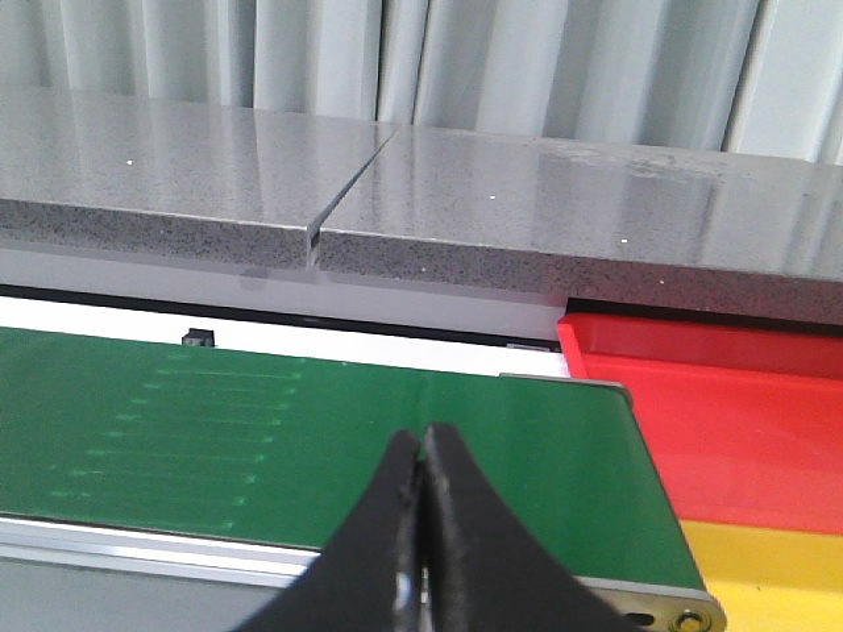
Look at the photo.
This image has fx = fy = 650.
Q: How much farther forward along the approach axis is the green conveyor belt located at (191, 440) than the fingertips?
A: 6.7 in
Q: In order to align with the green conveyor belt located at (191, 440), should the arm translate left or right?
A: left
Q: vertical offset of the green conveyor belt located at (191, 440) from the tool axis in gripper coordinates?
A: down by 4.0 in
